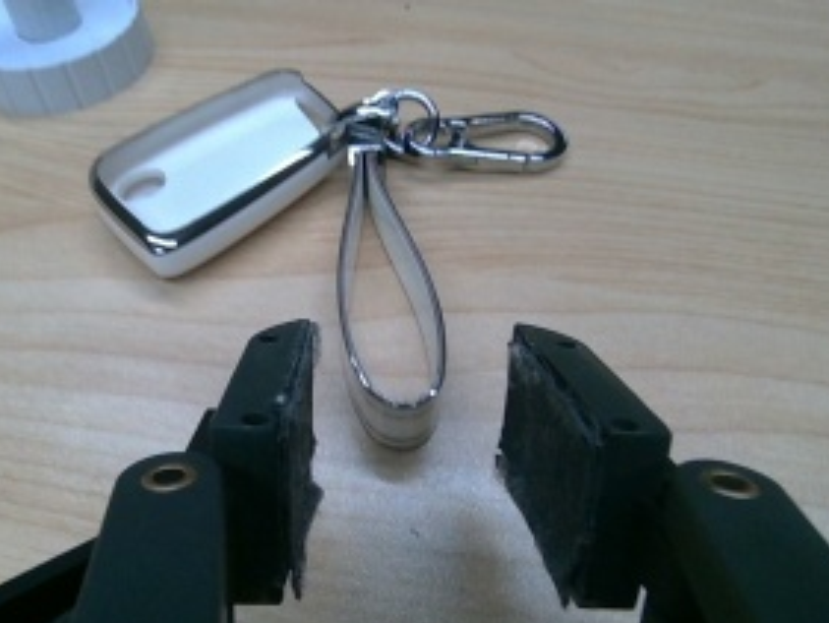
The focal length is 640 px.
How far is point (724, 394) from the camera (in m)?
0.137
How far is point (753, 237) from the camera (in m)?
0.162
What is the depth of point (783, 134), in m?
0.185
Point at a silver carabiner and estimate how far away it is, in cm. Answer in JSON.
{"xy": [435, 140], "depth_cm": 18.1}
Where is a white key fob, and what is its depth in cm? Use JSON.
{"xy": [196, 178], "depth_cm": 15.8}
